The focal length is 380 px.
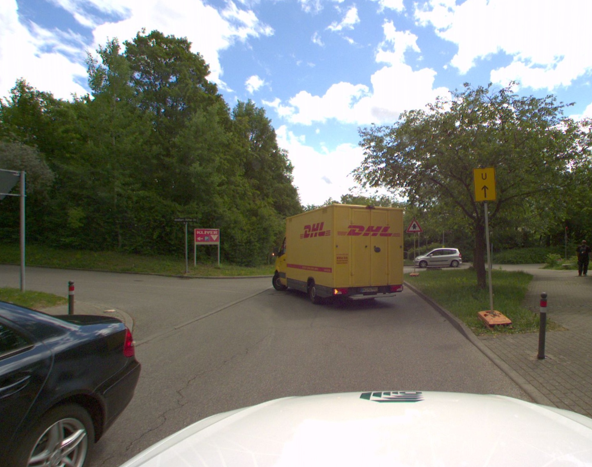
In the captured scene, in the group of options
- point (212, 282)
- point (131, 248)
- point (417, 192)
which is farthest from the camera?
point (131, 248)

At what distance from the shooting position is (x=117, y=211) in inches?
873

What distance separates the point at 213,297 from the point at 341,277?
17.0 ft

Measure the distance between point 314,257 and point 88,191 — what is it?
16.6 m

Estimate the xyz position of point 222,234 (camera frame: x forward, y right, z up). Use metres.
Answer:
(23.15, -3.86, -0.07)

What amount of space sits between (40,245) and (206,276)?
8.75 meters

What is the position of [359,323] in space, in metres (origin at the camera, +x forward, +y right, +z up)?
(7.69, 1.32, -1.84)

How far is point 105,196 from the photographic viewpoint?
20.5m

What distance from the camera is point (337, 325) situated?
7.65 m

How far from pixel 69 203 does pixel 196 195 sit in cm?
590

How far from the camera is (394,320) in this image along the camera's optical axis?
7733 mm

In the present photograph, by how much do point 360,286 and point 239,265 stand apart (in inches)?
597

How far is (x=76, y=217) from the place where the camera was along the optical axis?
829 inches

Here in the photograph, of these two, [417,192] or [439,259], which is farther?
[439,259]

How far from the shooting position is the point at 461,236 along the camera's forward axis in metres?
33.5

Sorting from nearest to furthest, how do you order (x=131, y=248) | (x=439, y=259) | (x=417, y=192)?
(x=417, y=192) < (x=131, y=248) < (x=439, y=259)

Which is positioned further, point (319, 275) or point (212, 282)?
point (212, 282)

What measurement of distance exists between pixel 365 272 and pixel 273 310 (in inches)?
101

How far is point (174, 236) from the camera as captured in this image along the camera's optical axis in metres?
22.1

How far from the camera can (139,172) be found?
22620mm

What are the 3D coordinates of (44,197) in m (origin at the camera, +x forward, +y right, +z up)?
(21.93, -11.71, 1.67)

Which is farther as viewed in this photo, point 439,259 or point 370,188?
point 439,259

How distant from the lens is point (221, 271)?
70.6 feet
